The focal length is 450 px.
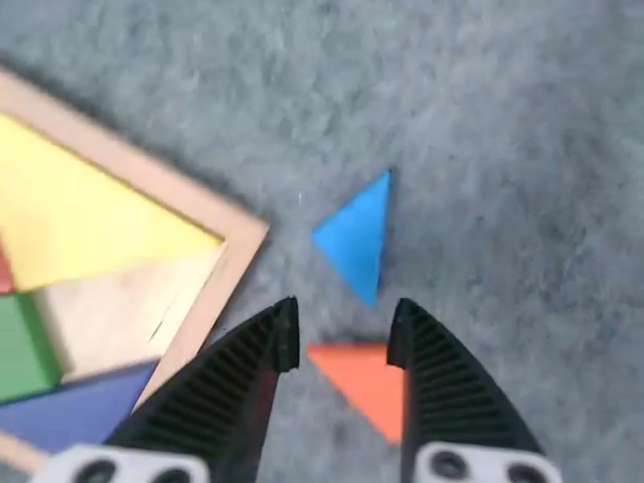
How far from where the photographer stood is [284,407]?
6.94 inches

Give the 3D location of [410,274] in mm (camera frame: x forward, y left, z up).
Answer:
(170, -29, -12)

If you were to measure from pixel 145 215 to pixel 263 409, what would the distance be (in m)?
0.08

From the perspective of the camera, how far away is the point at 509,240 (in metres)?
0.17

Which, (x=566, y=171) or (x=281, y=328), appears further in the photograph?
(x=566, y=171)

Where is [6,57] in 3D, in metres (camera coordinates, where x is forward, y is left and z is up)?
(0.148, 0.107, 0.061)

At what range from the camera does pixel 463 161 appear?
16.4 centimetres

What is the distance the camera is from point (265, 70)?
0.507 ft

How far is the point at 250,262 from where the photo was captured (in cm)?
16.5

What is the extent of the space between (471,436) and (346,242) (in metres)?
0.09

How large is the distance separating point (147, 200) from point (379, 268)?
0.08 meters

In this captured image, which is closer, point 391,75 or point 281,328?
point 281,328

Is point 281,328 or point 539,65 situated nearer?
point 281,328

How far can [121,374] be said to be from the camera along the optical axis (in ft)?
0.53

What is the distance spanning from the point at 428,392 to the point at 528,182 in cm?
10.5

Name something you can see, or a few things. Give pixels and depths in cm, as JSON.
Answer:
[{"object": "blue triangle", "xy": [357, 238], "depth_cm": 15.7}, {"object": "orange triangle", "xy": [369, 382], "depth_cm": 16.4}]

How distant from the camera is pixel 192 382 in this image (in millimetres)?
94

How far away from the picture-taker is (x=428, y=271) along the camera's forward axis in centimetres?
17.0
